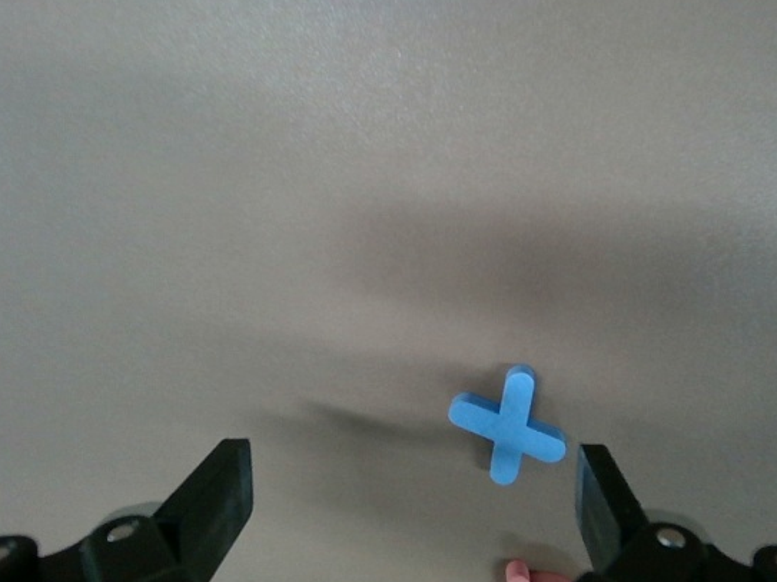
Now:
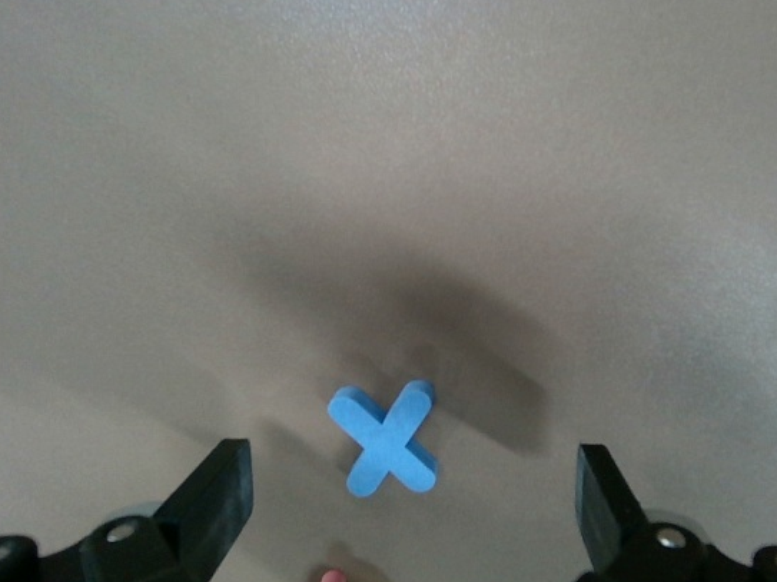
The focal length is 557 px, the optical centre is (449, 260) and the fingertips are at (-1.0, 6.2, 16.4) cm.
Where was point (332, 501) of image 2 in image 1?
[486, 497]
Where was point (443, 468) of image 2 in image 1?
[569, 434]
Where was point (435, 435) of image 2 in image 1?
[549, 407]
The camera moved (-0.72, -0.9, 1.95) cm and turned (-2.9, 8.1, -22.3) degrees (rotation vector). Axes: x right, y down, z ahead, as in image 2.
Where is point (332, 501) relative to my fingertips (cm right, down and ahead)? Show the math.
In image 1: (486, 497)
Lens distortion: small
Without the rotation = (486, 497) rotated by (2.9, -8.1, 22.3) degrees = (322, 449)
Shift in y = 449 - 501 = -52 px
Pixels from centre = 449 - 260 = 189 px
Depth = (focal length * move down - pixels from centre * move ahead) / shift = (557 * (-0.9) - 189 * 1.95) / (-52) = (-501.3 - 368.55) / (-52) = -869.85 / (-52) = 16.7 cm
Right of the camera = (x - centre x) * depth / focal length = (332 - 449) * 16.7 / 557 = -3.5 cm
Down from the camera = (y - centre y) * depth / focal length = (501 - 260) * 16.7 / 557 = 7.2 cm
From the fingertips = (right, down, depth) - fingertips = (-3.5, 7.2, 16.7) - (-1.0, 6.2, 16.4) = (-2.5, 1.0, 0.3) cm
Between the fingers? maybe
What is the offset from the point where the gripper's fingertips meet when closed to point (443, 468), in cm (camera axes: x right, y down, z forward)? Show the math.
In image 1: (569, 434)
Lens distortion: small
Without the rotation = (569, 434) rotated by (2.9, -8.1, 22.3) degrees = (422, 419)
Shift in y = 419 - 468 = -49 px
Pixels from centre = 419 - 260 = 159 px
Depth = (focal length * move down - pixels from centre * move ahead) / shift = (557 * (-0.9) - 159 * 1.95) / (-49) = (-501.3 - 310.05) / (-49) = -811.35 / (-49) = 16.6 cm
Right of the camera = (x - centre x) * depth / focal length = (443 - 449) * 16.6 / 557 = -0.2 cm
Down from the camera = (y - centre y) * depth / focal length = (468 - 260) * 16.6 / 557 = 6.2 cm
From the fingertips = (right, down, depth) - fingertips = (-0.2, 6.2, 16.6) - (-1.0, 6.2, 16.4) = (0.8, 0.0, 0.2) cm
Between the fingers? yes
